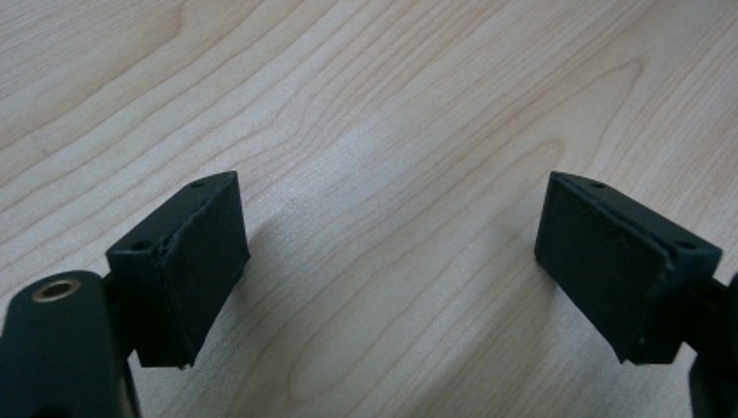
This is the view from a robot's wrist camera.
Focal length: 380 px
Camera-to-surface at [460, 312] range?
10.1 cm
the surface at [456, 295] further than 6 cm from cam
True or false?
true
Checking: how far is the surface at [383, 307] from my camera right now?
10.1 cm
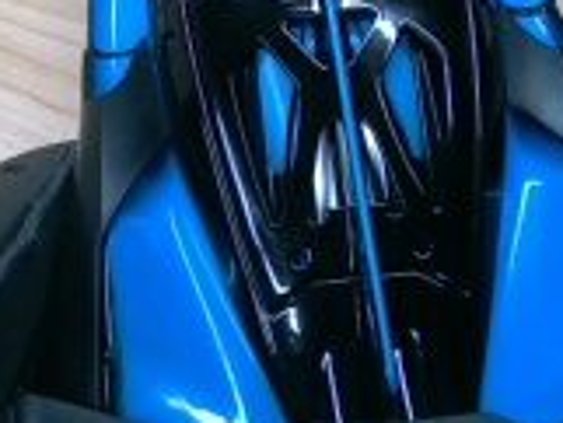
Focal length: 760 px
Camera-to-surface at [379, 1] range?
7.7 cm
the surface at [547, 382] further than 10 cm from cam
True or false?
false
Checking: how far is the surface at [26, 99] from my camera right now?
12.5 cm
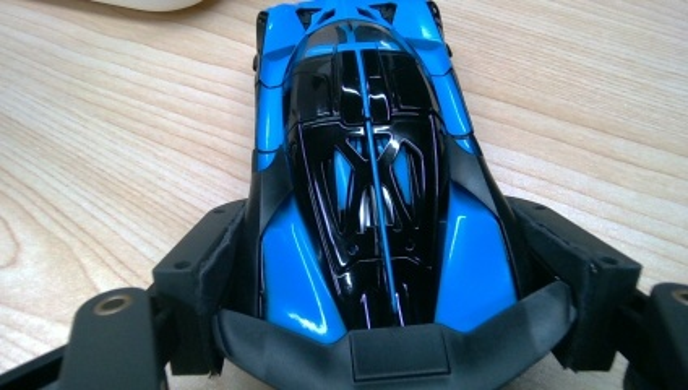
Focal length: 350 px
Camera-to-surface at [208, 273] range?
6.4 cm
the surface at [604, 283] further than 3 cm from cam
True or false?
true
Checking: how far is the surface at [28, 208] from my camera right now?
11.9 cm
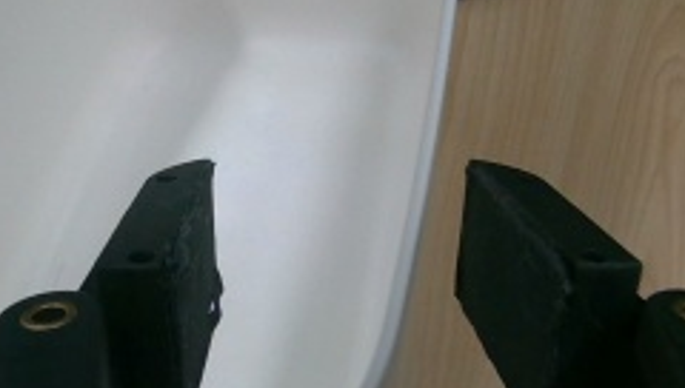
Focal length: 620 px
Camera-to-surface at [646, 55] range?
31.3 cm
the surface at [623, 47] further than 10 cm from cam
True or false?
true
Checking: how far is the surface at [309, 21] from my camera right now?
32.6 cm
